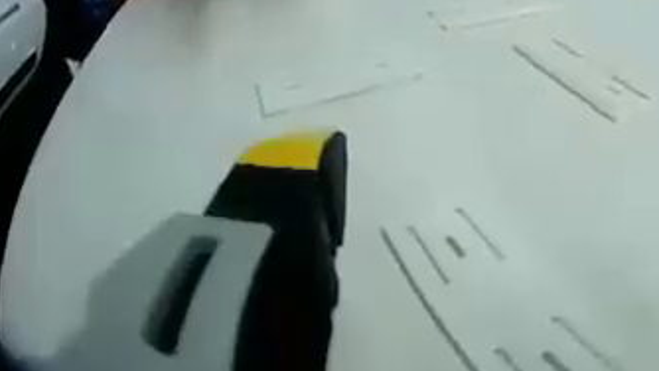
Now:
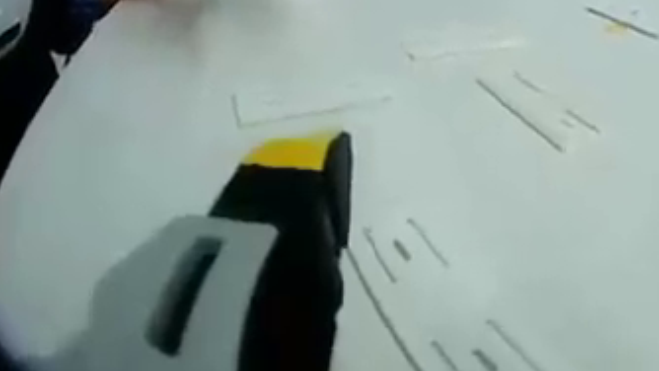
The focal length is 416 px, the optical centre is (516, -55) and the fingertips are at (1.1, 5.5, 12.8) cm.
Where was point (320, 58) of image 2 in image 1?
[344, 35]
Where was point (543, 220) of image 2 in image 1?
[600, 199]
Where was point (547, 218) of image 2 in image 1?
[604, 197]
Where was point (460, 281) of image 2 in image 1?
[517, 276]
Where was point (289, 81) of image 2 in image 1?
[312, 63]
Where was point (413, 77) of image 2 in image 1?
[444, 50]
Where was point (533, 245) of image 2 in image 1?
[593, 229]
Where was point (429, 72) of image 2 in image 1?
[461, 42]
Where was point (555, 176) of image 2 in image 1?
[606, 148]
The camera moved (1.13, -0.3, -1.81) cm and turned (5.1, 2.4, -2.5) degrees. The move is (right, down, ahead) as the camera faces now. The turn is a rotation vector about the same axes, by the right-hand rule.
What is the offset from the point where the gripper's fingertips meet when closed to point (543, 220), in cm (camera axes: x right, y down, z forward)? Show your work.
Match in image 1: (600, 199)
Lens distortion: too large to triangulate
Depth by eye ~ 15.9 cm
Right of the camera ~ 1.2 cm
Down from the camera ~ 12.5 cm
Offset = (right, down, depth) - fingertips = (1.2, 12.5, 15.9) - (1.1, 5.5, 12.8) = (0.1, 7.0, 3.1) cm
Between the fingers? no
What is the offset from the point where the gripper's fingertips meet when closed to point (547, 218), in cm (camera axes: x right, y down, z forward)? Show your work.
Match in image 1: (604, 197)
Lens distortion: too large to triangulate
Depth by eye ~ 16.0 cm
Right of the camera ~ 1.4 cm
Down from the camera ~ 12.4 cm
Offset = (right, down, depth) - fingertips = (1.4, 12.4, 16.0) - (1.1, 5.5, 12.8) = (0.3, 6.9, 3.2) cm
Between the fingers? no
